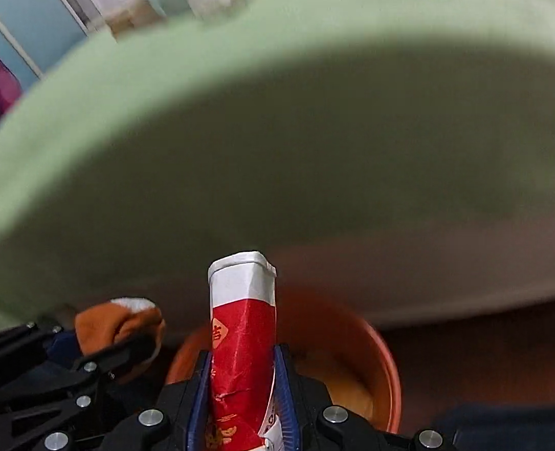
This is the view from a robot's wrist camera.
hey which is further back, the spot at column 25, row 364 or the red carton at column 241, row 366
the spot at column 25, row 364
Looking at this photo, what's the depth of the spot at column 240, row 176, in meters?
0.194 m
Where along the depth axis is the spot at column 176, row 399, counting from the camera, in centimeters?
7.9 cm
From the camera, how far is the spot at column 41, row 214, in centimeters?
19.8 cm
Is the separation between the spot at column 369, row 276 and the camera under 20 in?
yes
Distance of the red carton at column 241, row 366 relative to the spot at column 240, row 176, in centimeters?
12.5 cm
